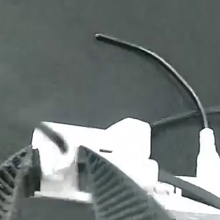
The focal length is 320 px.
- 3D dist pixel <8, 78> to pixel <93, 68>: 65 mm
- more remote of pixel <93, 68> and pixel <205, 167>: pixel <93, 68>
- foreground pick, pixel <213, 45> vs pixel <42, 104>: pixel <42, 104>
